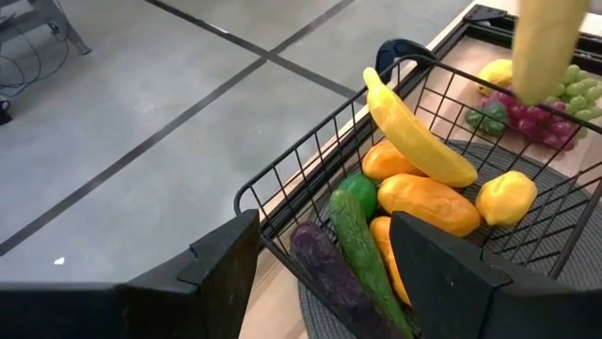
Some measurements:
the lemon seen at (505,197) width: 2.4 in
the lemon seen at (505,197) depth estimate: 12.1 in
